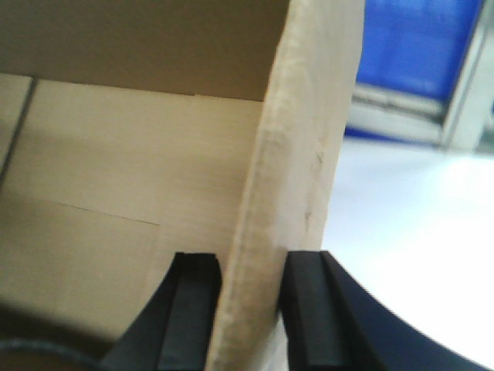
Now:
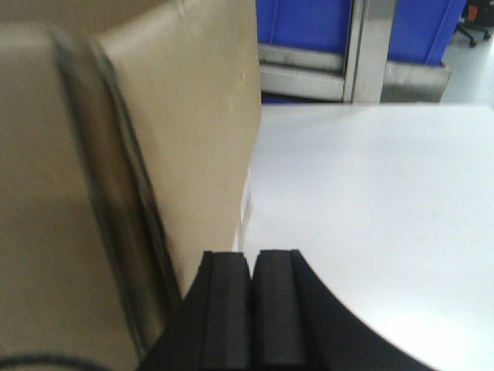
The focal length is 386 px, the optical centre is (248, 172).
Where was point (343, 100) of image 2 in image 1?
[438, 144]
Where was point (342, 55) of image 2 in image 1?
[444, 101]
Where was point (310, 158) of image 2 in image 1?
[400, 210]
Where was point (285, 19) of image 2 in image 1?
[394, 64]
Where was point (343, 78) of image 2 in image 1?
[442, 124]
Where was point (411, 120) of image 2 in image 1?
out of view
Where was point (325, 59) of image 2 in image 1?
[426, 104]
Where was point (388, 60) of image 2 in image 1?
[491, 110]
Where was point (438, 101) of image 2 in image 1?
out of view
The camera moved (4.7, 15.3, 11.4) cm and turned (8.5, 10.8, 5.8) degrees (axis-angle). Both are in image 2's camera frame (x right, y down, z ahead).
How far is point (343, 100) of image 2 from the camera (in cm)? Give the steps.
In image 1: (438, 144)
Lens distortion: small
Without the rotation = (438, 144) rotated by (-8.5, -10.8, -5.8) degrees = (353, 187)
Disparity in y = 187 − 100 = 87 px
Pixels from centre = 187 − 172 = 15 px
Depth = (focal length × move down − pixels from centre × move ahead) / disparity = (386 × 15.3 − 15 × 11.4) / 87 = (5905.8 − 171) / 87 = 5734.8 / 87 = 65.9 cm
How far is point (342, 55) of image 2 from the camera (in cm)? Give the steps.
In image 1: (444, 101)
Lens distortion: small
Without the rotation = (444, 101) rotated by (-8.5, -10.8, -5.8) degrees = (352, 148)
Disparity in y = 148 − 55 = 93 px
Pixels from centre = 148 − 172 = -24 px
Depth = (focal length × move down − pixels from centre × move ahead) / disparity = (386 × 15.3 − (-24) × 11.4) / 93 = (5905.8 − (-273.6)) / 93 = 6179.4 / 93 = 66.4 cm
